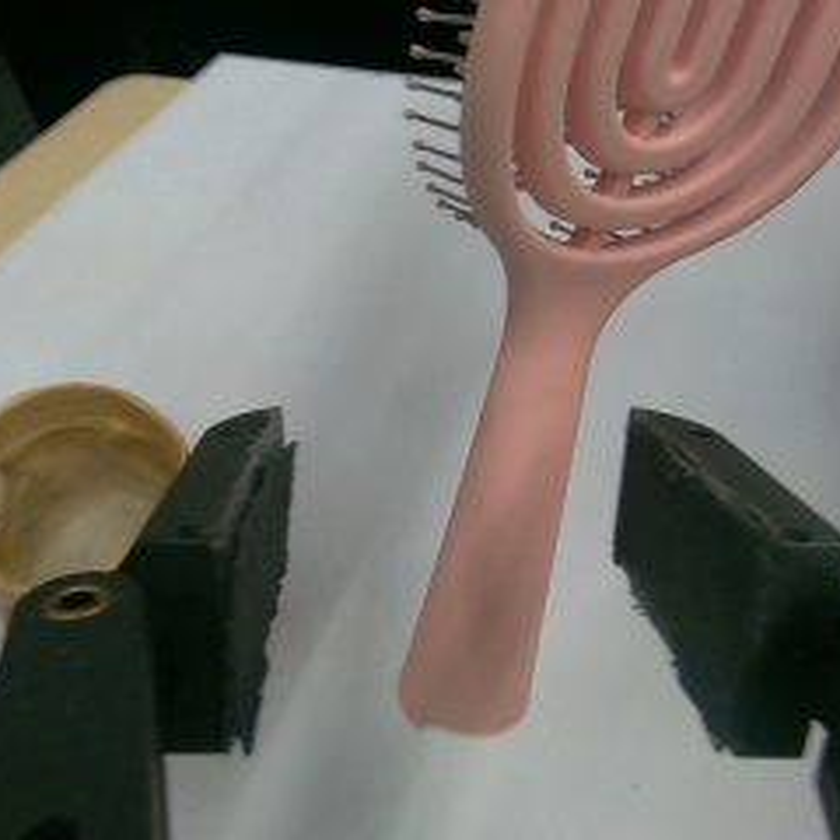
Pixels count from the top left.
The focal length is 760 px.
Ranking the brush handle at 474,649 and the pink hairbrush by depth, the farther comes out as the brush handle.
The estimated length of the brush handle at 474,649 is 8 cm.
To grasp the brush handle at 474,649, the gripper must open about 2 cm.
